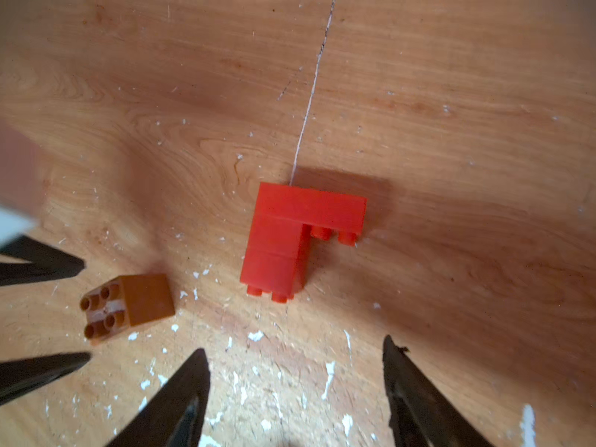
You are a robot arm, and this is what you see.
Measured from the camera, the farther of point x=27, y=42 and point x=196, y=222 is point x=27, y=42.
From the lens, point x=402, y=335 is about 15.1 cm away.
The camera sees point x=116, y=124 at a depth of 23.0 cm.
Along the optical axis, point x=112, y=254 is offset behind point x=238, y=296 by 3.1 cm.
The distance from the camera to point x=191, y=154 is 20.5 cm.
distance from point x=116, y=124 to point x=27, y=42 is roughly 18.6 cm
